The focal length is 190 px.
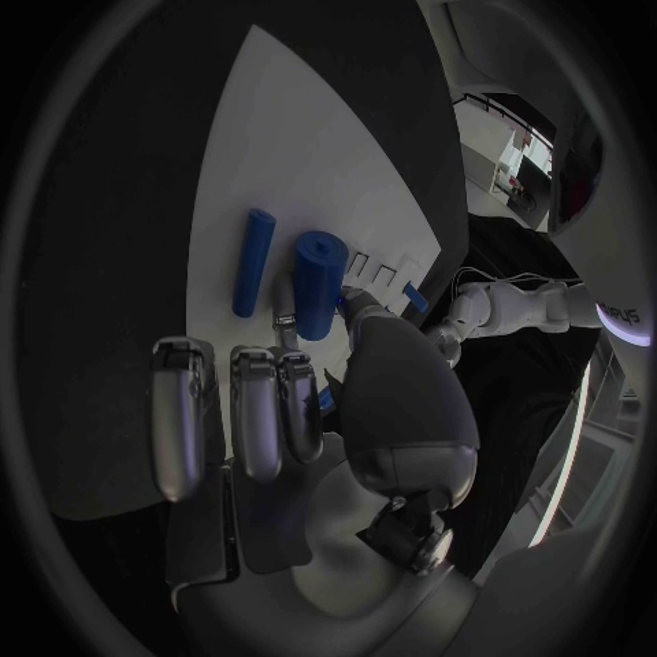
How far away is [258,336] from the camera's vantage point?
0.144 m

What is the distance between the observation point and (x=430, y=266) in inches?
12.39

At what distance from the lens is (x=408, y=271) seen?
24.7cm

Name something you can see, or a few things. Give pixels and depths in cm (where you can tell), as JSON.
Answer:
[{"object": "board", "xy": [289, 152], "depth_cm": 7.7}, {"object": "blue cylinder", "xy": [316, 281]}]

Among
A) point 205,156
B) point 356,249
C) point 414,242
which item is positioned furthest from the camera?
point 414,242

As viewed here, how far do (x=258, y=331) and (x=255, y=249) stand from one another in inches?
2.65

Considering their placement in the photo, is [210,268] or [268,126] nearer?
[268,126]

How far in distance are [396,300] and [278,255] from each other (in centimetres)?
22.6

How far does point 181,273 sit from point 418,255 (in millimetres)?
278

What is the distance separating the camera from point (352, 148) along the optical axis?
9.4cm

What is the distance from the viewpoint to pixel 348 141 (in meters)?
0.089

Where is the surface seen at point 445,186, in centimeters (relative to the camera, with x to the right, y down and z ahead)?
(16.2, -15.0, 18.6)

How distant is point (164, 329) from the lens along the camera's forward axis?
3.56 inches

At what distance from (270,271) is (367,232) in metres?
0.088

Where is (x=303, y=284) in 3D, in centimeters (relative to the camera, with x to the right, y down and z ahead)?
(-1.2, -2.1, 10.8)

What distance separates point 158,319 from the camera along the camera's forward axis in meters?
0.084

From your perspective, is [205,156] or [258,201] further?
[258,201]

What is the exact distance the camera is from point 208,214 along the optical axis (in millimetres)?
73
